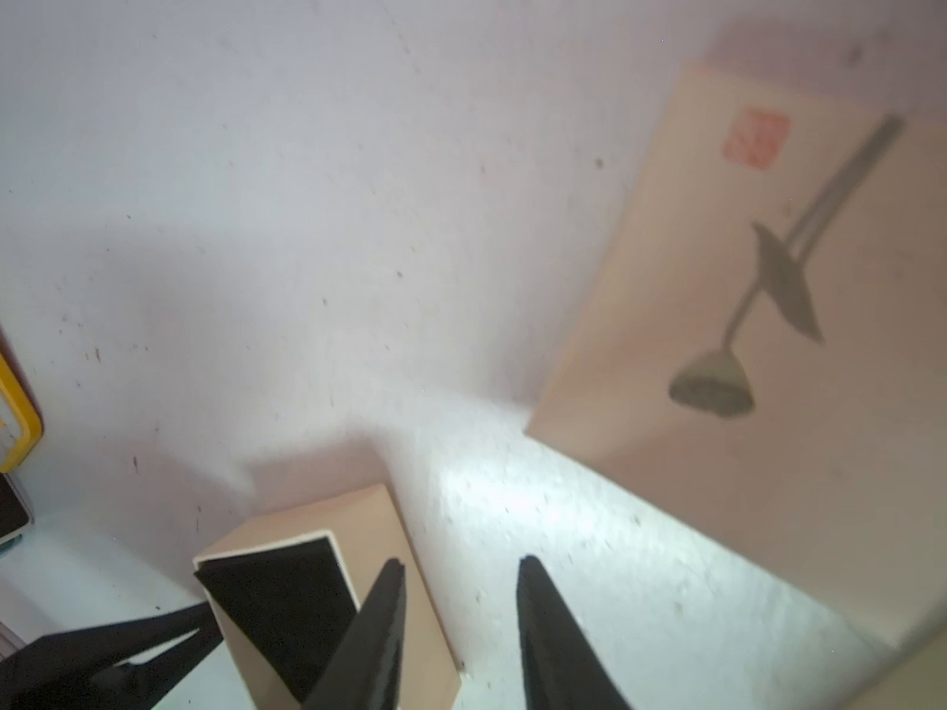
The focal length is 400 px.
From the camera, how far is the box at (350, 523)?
0.141m.
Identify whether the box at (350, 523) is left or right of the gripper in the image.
Left.
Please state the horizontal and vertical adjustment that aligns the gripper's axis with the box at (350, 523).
0.041m left, 0.026m down.
